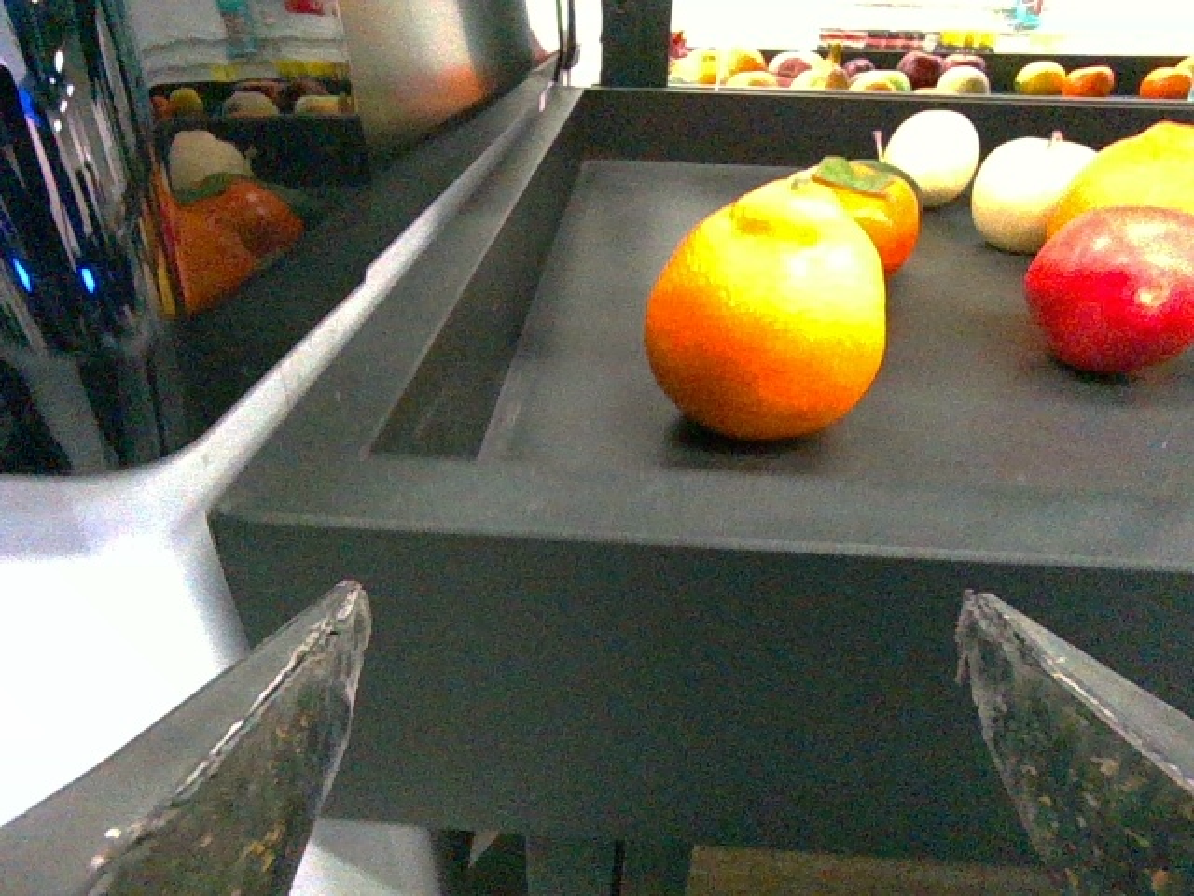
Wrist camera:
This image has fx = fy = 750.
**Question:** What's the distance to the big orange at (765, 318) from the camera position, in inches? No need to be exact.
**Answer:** approximately 10 inches

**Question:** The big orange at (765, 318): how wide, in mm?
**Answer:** approximately 91 millimeters

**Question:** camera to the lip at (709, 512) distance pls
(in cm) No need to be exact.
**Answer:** approximately 16 centimeters

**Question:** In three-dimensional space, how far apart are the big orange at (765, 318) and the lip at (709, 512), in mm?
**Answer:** approximately 104 millimeters

